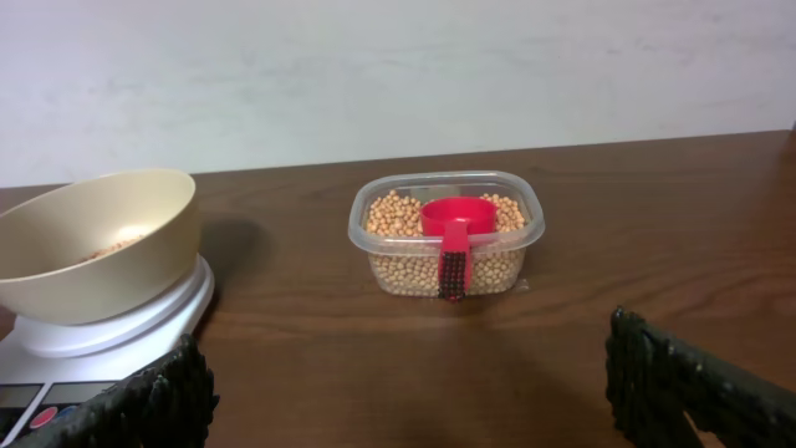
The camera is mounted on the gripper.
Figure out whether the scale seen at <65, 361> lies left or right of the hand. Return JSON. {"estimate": "left"}
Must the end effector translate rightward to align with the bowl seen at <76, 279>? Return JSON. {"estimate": false}
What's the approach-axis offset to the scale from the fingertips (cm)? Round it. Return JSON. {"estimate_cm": 15}
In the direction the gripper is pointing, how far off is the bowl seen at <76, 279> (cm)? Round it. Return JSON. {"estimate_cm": 15}
